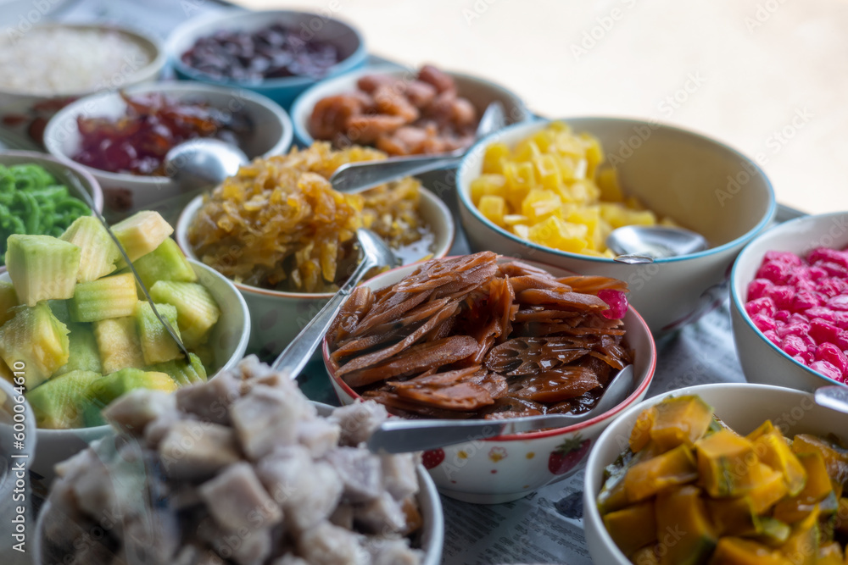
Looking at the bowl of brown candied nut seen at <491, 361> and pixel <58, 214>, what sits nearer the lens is the bowl of brown candied nut seen at <491, 361>.
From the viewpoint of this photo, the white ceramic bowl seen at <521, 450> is 353 millimeters away.
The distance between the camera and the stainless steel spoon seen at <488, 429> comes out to 344 millimeters.
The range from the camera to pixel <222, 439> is 300 millimeters.
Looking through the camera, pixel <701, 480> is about 327 millimeters away.
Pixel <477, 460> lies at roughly 356 millimeters from the camera.
